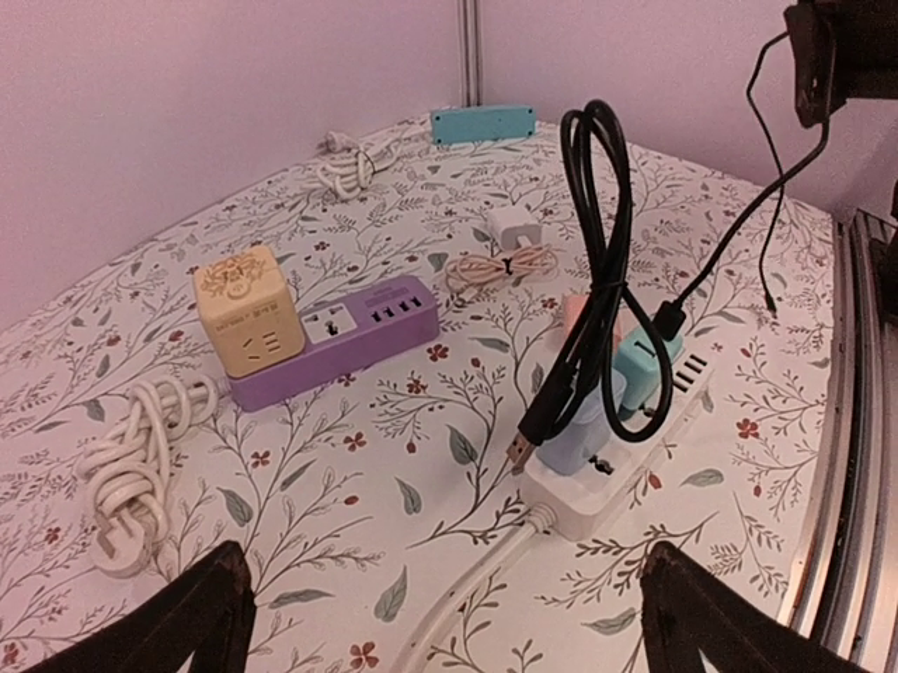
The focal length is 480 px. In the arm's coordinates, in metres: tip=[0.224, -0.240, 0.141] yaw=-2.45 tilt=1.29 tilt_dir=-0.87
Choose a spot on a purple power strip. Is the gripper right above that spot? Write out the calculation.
Purple power strip: at (357, 330)
Going straight down, the gripper lands at: (455, 671)
Error right in the picture: about -0.064 m
Error up in the picture: about 0.209 m
Picture right, in the arm's axes = (cos(yaw), sin(yaw)) = (cos(-2.45), sin(-2.45)) = (-0.770, -0.638)
Picture up, in the arm's axes = (-sin(yaw), cos(yaw)) = (0.638, -0.770)
Move = error right * picture right + error up * picture up = -0.064 * (-0.770, -0.638) + 0.209 * (0.638, -0.770) = (0.183, -0.120) m
Target = tip + move = (0.224, -0.240) + (0.183, -0.120) = (0.407, -0.360) m
Length of the move = sqrt(0.183^2 + (-0.120)^2) = 0.219 m
Lined up (within 0.02 m)? 0.219 >= 0.02, so no
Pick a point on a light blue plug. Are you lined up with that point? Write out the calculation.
Light blue plug: at (634, 358)
Going straight down, the gripper lands at: (455, 671)
Error right in the picture: about 0.093 m
Error up in the picture: about 0.128 m
Picture right, in the arm's axes = (cos(yaw), sin(yaw)) = (cos(-2.45), sin(-2.45)) = (-0.770, -0.638)
Picture up, in the arm's axes = (-sin(yaw), cos(yaw)) = (0.638, -0.770)
Move = error right * picture right + error up * picture up = 0.093 * (-0.770, -0.638) + 0.128 * (0.638, -0.770) = (0.010, -0.158) m
Target = tip + move = (0.224, -0.240) + (0.010, -0.158) = (0.234, -0.398) m
Length of the move = sqrt(0.010^2 + (-0.158)^2) = 0.158 m
Lined up (within 0.02 m)? 0.158 >= 0.02, so no
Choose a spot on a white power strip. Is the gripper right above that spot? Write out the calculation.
White power strip: at (584, 498)
Going straight down, the gripper lands at: (455, 671)
Error right in the picture: about 0.065 m
Error up in the picture: about 0.077 m
Picture right, in the arm's axes = (cos(yaw), sin(yaw)) = (cos(-2.45), sin(-2.45)) = (-0.770, -0.638)
Picture up, in the arm's axes = (-sin(yaw), cos(yaw)) = (0.638, -0.770)
Move = error right * picture right + error up * picture up = 0.065 * (-0.770, -0.638) + 0.077 * (0.638, -0.770) = (-0.001, -0.101) m
Target = tip + move = (0.224, -0.240) + (-0.001, -0.101) = (0.223, -0.341) m
Length of the move = sqrt((-0.001)^2 + (-0.101)^2) = 0.101 m
Lined up (within 0.02 m)? 0.101 >= 0.02, so no
